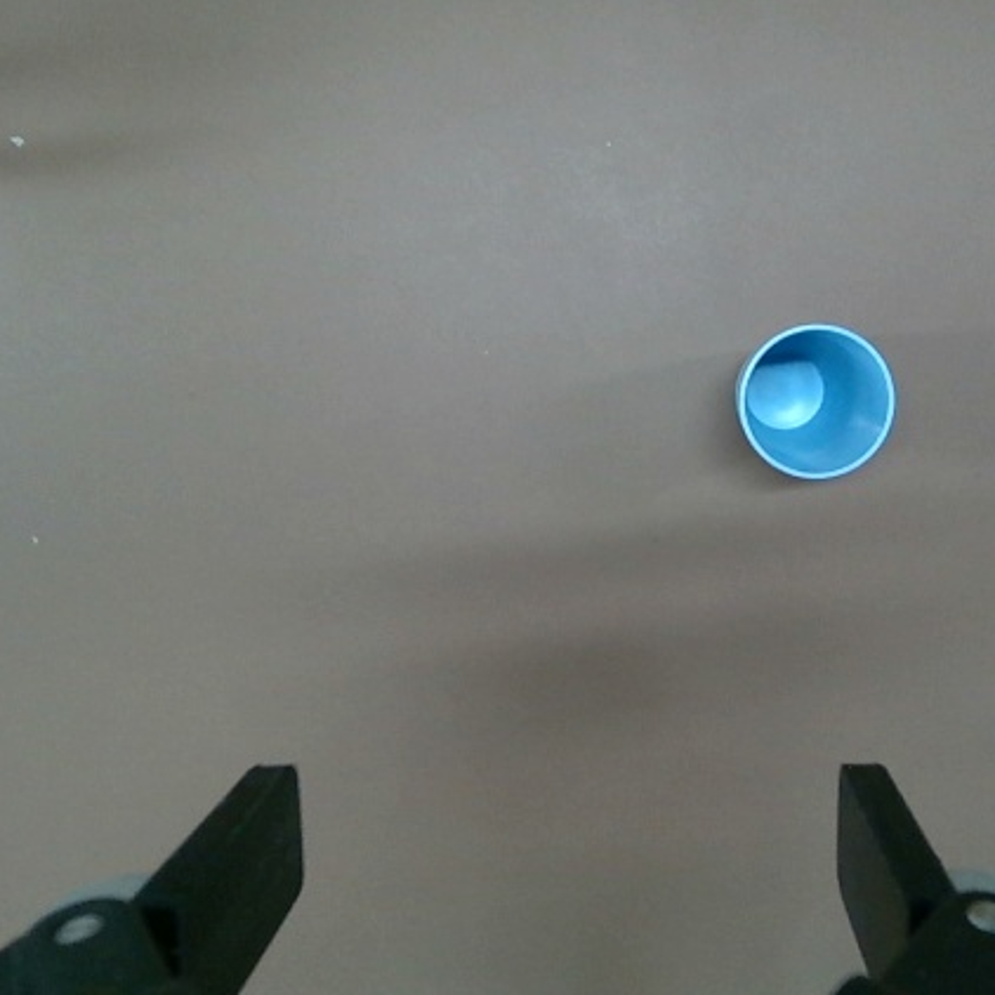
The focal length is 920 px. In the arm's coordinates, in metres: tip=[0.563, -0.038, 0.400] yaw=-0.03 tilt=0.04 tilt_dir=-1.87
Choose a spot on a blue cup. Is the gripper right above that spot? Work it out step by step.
Blue cup: pixel (814, 387)
Where the gripper would land: (621, 453)
Gap right in the image ≈ 0.120 m
Gap up in the image ≈ 0.039 m
Image right, in the arm's axes = (cos(yaw), sin(yaw)) = (cos(-0.03), sin(-0.03)) = (1.000, -0.030)
Image up, in the arm's axes = (-sin(yaw), cos(yaw)) = (0.030, 1.000)
Move = gap right × image right + gap up × image up = 0.120 × (1.000, -0.030) + 0.039 × (0.030, 1.000) = (0.121, 0.035) m
Target = tip + move = (0.563, -0.038) + (0.121, 0.035) = (0.684, -0.003) m
Length of the move = √(0.121² + 0.035²) = 0.126 m
Lined up (within 0.02 m)? 0.126 ≥ 0.02, so no
